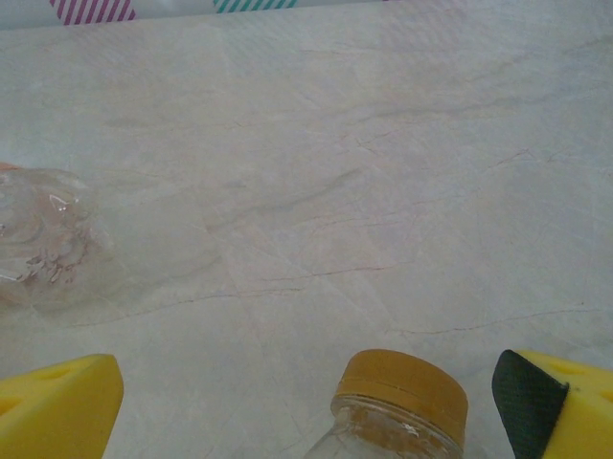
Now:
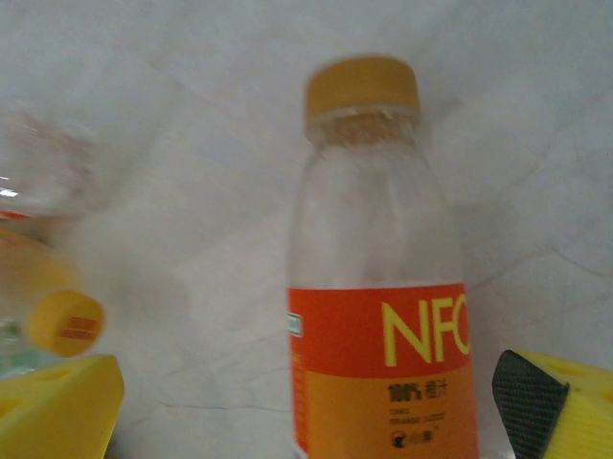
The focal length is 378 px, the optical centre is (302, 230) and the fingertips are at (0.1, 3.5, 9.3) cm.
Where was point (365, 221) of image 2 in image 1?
out of view
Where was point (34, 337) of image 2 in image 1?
out of view
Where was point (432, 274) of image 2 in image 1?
out of view
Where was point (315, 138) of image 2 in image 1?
[338, 412]
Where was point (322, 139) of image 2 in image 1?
[345, 419]
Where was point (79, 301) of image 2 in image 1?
out of view
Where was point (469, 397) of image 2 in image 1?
out of view
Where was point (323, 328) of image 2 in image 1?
out of view
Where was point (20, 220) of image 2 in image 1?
out of view
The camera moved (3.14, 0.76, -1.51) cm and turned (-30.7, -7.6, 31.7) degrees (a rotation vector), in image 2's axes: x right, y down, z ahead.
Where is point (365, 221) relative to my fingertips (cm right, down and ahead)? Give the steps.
Same point in image 1: out of view, so can't triangulate
Depth by eye ~ 10.9 cm
Right of the camera = (x - centre x) * depth / focal length = (365 - 302) * 10.9 / 378 = 1.8 cm
Down from the camera = (y - centre y) * depth / focal length = (221 - 230) * 10.9 / 378 = -0.3 cm
Offset = (right, down, depth) - fingertips = (1.8, -0.3, 10.9) - (0.1, 3.5, 9.3) = (1.7, -3.8, 1.6) cm
If I closed now, would that point be between the fingertips? no
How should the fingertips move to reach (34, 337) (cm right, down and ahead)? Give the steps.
Same point in image 1: out of view, so can't triangulate
Depth by eye ~ 17.5 cm
Right of the camera = (x - centre x) * depth / focal length = (34 - 302) * 17.5 / 378 = -12.4 cm
Down from the camera = (y - centre y) * depth / focal length = (337 - 230) * 17.5 / 378 = 5.0 cm
Offset = (right, down, depth) - fingertips = (-12.4, 5.0, 17.5) - (0.1, 3.5, 9.3) = (-12.5, 1.5, 8.2) cm
If I closed now, would that point be between the fingertips? no
